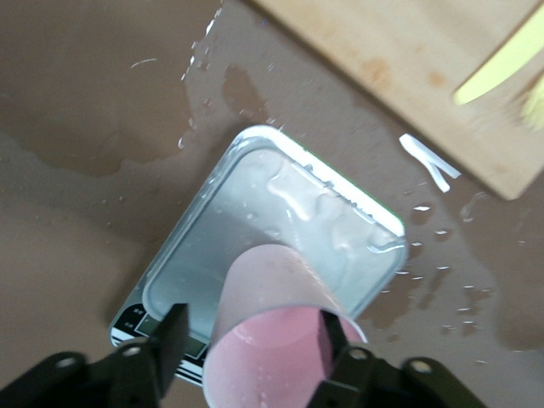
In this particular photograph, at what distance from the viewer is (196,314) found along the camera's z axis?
0.227m

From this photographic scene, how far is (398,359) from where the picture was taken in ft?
1.032

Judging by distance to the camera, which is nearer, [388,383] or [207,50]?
[388,383]

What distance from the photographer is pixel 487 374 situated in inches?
13.26

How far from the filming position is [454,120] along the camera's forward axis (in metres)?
0.229

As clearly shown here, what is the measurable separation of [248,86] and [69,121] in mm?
120

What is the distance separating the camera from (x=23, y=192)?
0.224 m

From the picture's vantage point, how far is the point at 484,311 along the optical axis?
0.309 m

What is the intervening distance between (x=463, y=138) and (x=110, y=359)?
0.819 ft

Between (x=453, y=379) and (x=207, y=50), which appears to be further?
(x=207, y=50)

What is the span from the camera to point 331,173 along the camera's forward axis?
0.219m

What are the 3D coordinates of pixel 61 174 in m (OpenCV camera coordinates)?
(-0.146, -0.023, 0.224)

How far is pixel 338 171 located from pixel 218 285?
0.119 meters

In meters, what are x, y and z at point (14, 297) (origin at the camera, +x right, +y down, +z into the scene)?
(-0.198, 0.068, 0.248)

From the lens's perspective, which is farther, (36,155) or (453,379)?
(36,155)

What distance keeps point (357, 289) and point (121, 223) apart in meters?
0.176

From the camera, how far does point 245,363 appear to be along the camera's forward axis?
180mm

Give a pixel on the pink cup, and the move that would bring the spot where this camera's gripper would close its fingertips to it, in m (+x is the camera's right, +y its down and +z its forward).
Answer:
(272, 298), offset (0.009, -0.023, -0.023)
